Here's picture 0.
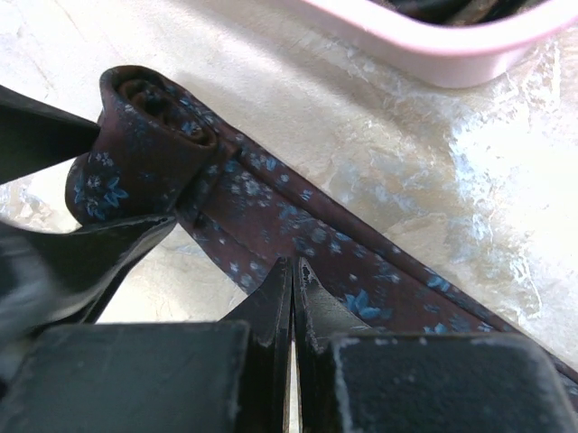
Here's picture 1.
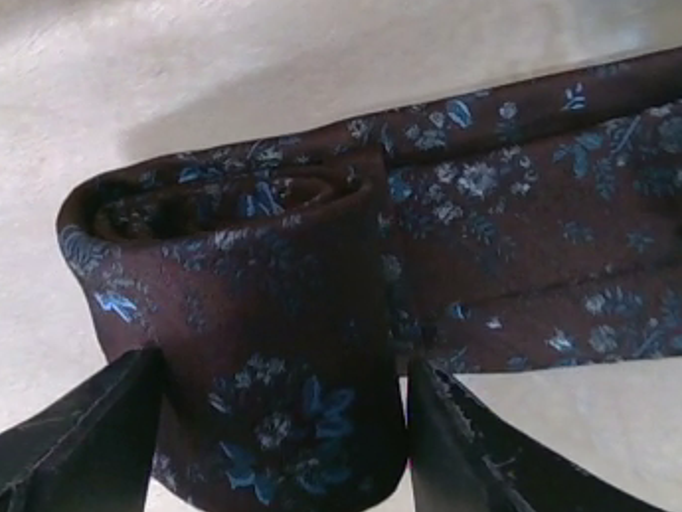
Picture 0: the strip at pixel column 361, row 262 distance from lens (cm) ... 14.9
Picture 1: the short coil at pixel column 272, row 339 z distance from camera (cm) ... 12.6
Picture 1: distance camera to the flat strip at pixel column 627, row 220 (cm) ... 15.3
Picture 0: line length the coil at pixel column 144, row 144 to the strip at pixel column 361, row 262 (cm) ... 9.9
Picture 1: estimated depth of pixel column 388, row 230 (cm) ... 16.1
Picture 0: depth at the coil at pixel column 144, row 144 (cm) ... 13.7
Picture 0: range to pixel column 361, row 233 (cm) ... 15.3
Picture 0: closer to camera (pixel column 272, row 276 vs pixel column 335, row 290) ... pixel column 272, row 276
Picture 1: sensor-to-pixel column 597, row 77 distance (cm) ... 15.0
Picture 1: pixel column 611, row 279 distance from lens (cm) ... 15.9
